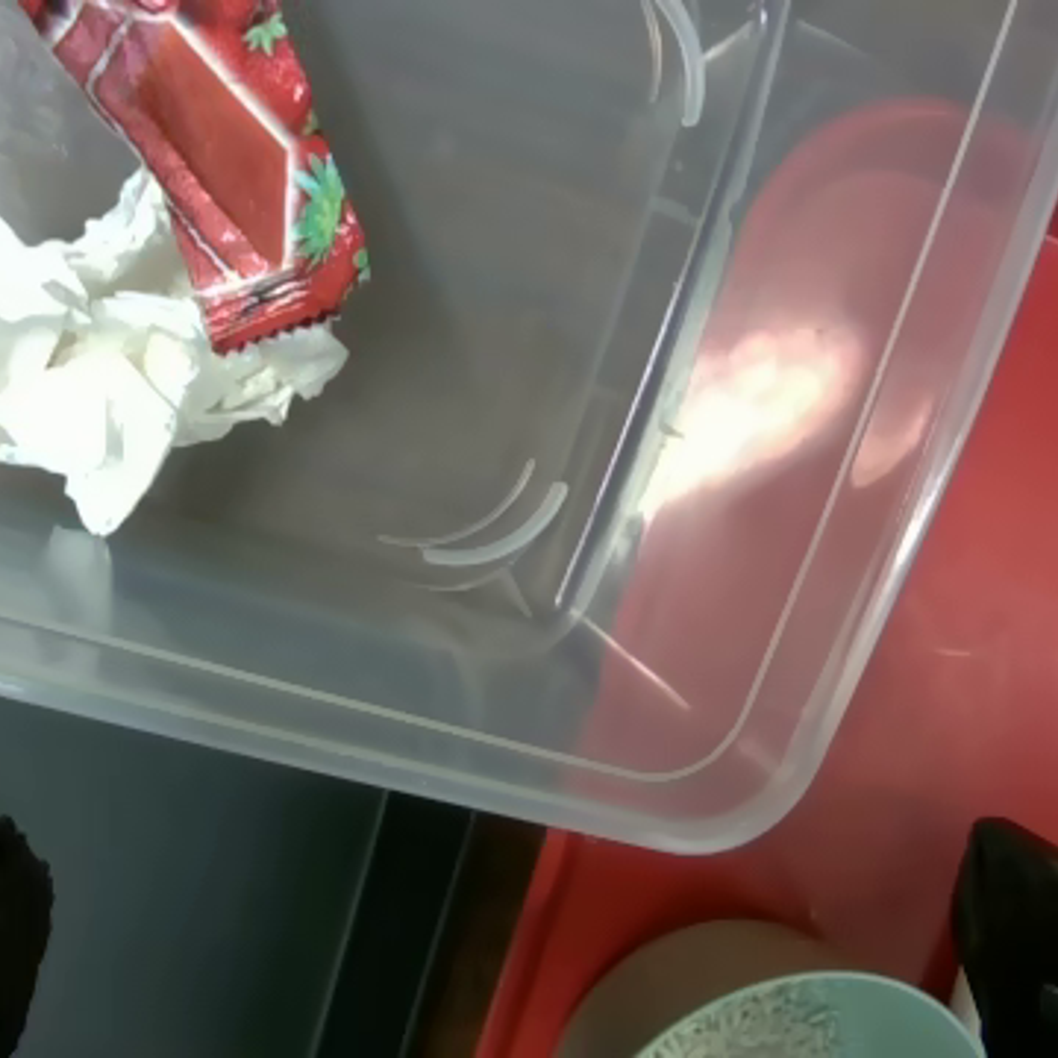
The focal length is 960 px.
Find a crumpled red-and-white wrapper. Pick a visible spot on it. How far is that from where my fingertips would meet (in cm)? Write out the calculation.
Where the fingertips would meet: at (491, 869), depth ≈ 9.5 cm
Crumpled red-and-white wrapper: at (221, 148), depth ≈ 16.9 cm
Ahead = object depth - fingertip depth = 16.9 - 9.5 = 7.4 cm
Right of the fingertips ≈ -4.9 cm
Down from the fingertips ≈ -10.2 cm
Straight-line distance = sqrt(ahead^2 + right^2 + down^2) = sqrt(7.4^2 + (-4.9)^2 + (-10.2)^2) = 13.5 cm
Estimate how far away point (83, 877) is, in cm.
22.2
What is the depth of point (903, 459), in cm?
14.2
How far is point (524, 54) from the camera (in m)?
0.218
